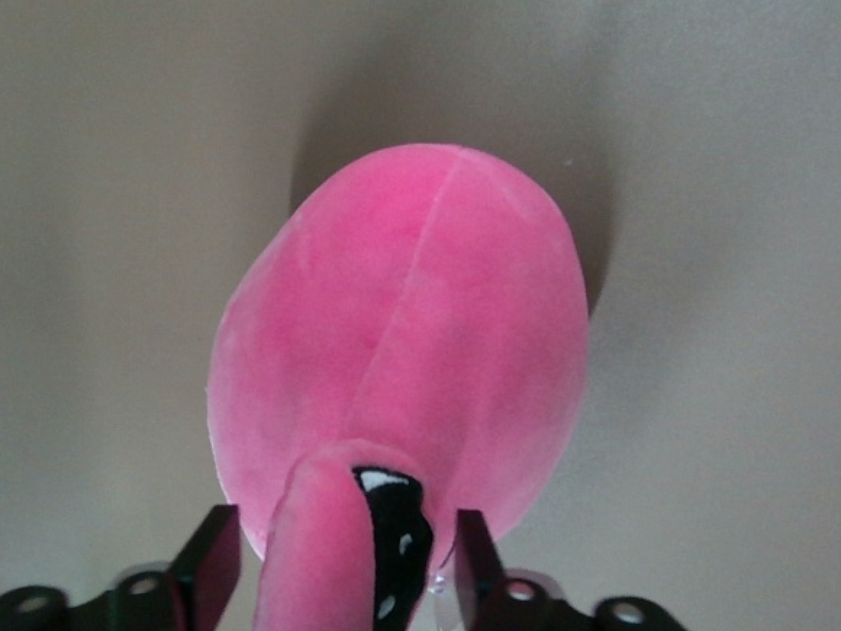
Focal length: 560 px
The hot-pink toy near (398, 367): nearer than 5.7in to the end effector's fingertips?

yes

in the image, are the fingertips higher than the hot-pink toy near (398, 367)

no

